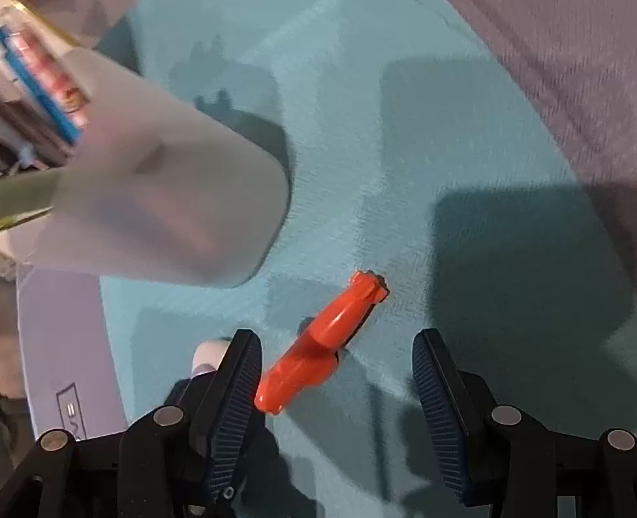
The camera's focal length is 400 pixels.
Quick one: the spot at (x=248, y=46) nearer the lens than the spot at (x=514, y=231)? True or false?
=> false
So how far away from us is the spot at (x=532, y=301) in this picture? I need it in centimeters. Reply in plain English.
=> Depth: 11.4 centimetres.
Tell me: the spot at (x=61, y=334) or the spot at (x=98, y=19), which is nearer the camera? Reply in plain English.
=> The spot at (x=61, y=334) is nearer.
